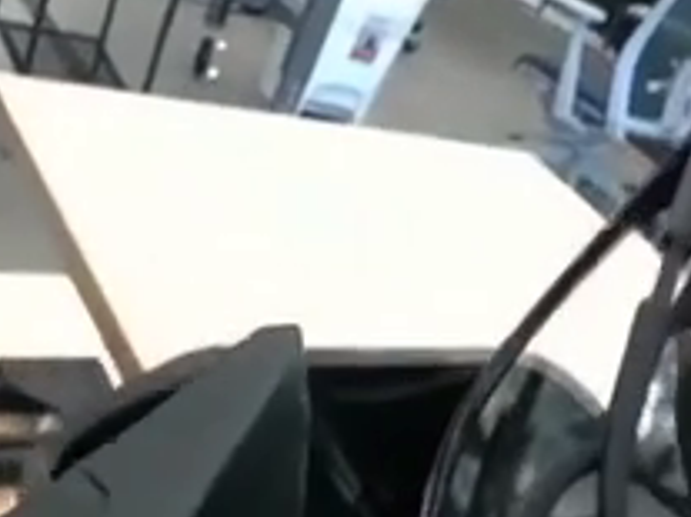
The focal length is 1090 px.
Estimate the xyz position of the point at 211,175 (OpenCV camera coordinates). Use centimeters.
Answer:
(-12.1, -7.7, 99.6)

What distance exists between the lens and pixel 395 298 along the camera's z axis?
0.916m

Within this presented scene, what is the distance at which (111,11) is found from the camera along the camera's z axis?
289.6cm

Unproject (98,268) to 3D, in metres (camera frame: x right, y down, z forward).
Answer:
(-0.176, 0.006, 0.789)

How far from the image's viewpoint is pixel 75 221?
83.5cm

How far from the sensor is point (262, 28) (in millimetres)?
3309

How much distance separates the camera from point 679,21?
128.28 inches

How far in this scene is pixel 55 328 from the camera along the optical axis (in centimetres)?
67.2

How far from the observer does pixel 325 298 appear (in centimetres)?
87.2

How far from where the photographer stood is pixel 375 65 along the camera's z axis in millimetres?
3232

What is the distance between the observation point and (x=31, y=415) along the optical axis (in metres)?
0.591

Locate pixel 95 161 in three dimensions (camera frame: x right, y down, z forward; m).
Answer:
(-0.212, -0.084, 0.931)
